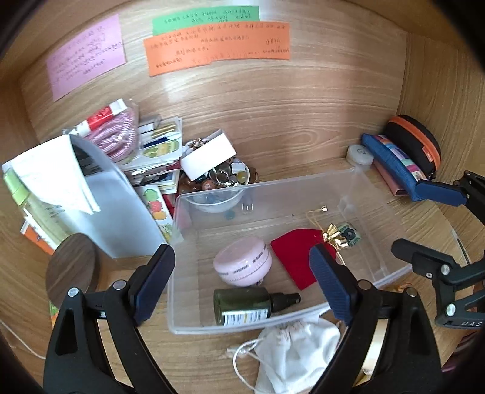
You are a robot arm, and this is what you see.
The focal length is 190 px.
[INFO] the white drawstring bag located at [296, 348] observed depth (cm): 11.5
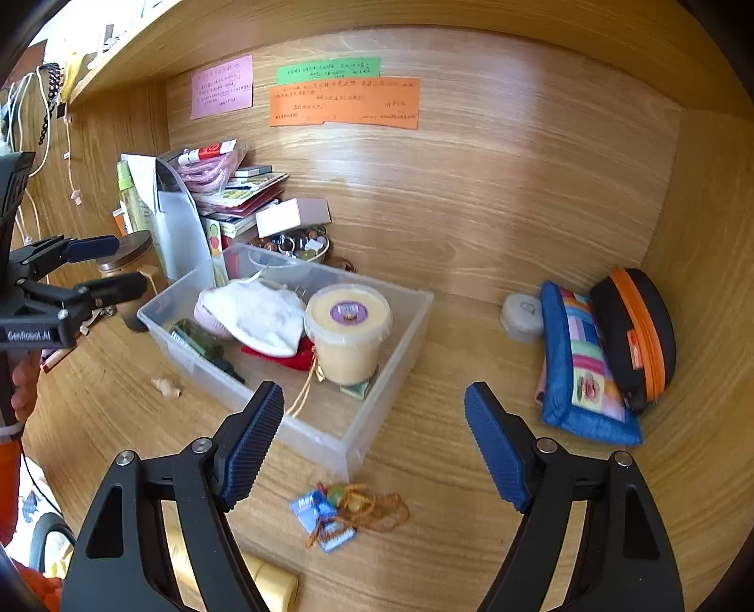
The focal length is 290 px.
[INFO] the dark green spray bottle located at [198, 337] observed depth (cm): 25.0
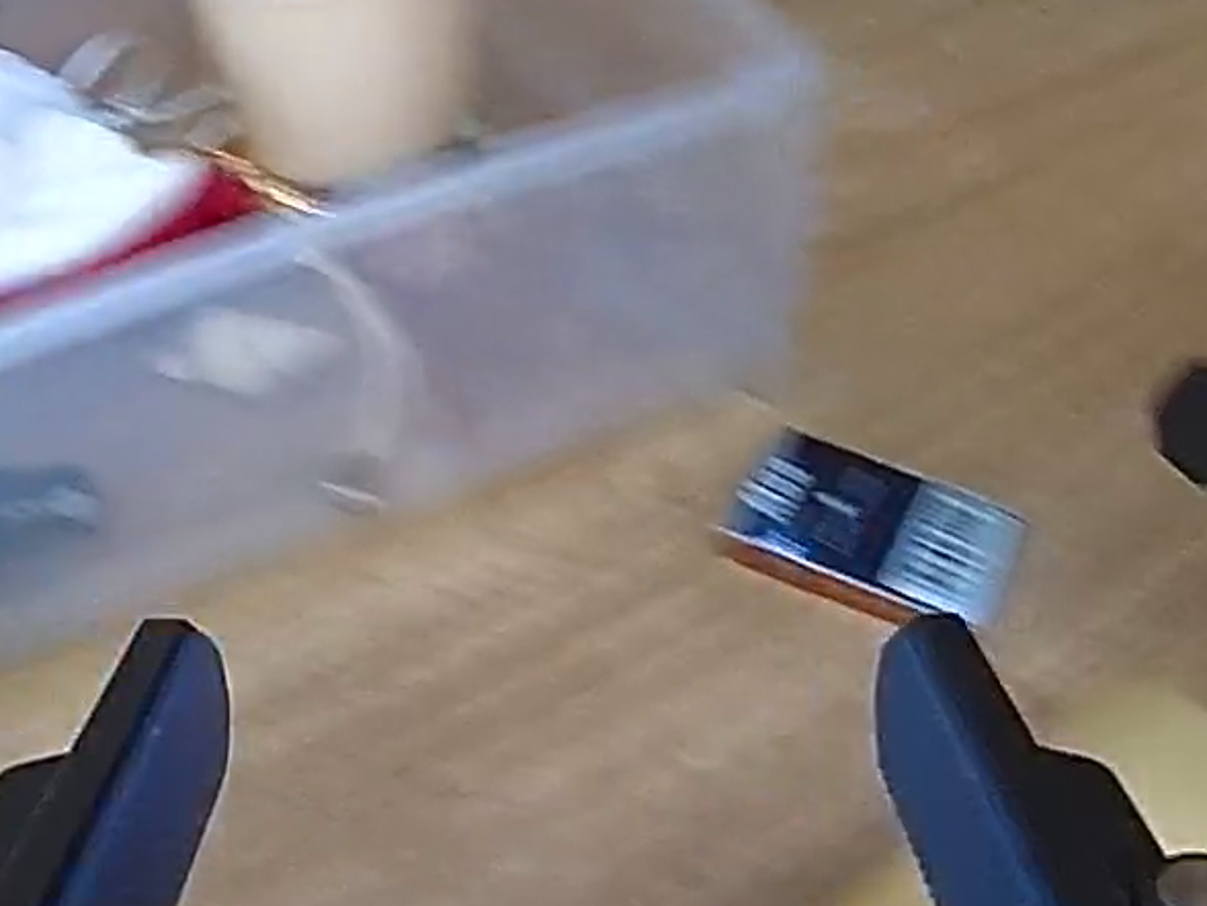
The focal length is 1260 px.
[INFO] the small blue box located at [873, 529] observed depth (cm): 21.1
